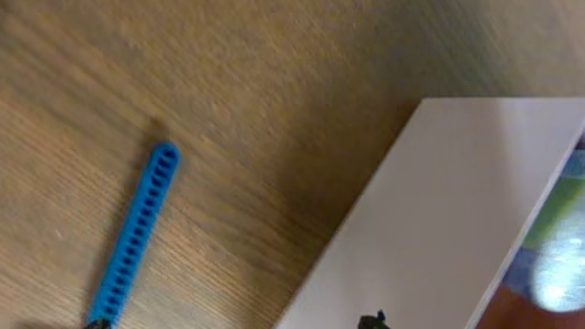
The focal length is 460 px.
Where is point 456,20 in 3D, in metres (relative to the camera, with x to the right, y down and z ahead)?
(0.099, -0.088, 0.299)

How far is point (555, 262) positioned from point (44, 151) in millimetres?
211

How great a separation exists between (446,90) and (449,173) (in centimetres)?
8.3

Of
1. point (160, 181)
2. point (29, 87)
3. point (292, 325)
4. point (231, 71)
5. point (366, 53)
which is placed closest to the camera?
point (29, 87)

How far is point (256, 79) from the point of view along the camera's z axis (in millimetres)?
223

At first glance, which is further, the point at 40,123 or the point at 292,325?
the point at 292,325

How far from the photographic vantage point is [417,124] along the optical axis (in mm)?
278

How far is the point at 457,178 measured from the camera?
0.232 m

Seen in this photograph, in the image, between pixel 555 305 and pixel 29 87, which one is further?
pixel 555 305

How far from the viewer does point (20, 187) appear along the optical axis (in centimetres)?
16.8

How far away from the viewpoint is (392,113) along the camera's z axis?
27.6 centimetres

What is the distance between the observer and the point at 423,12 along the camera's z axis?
0.283m

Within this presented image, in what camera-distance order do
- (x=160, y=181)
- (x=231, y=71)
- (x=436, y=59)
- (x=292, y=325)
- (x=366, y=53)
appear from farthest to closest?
(x=436, y=59) → (x=366, y=53) → (x=292, y=325) → (x=231, y=71) → (x=160, y=181)

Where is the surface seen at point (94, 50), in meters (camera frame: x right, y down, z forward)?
(-0.080, -0.046, 0.179)

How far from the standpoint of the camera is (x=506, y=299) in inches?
14.37

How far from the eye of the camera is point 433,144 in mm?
258

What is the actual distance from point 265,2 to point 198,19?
0.119 ft

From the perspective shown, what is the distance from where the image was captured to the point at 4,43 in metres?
0.161

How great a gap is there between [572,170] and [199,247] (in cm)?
17.1

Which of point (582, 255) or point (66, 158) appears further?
point (582, 255)

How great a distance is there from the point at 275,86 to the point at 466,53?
14.5 cm

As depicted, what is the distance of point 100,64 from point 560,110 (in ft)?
0.665

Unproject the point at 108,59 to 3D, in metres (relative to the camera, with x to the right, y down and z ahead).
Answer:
(-0.075, -0.043, 0.183)
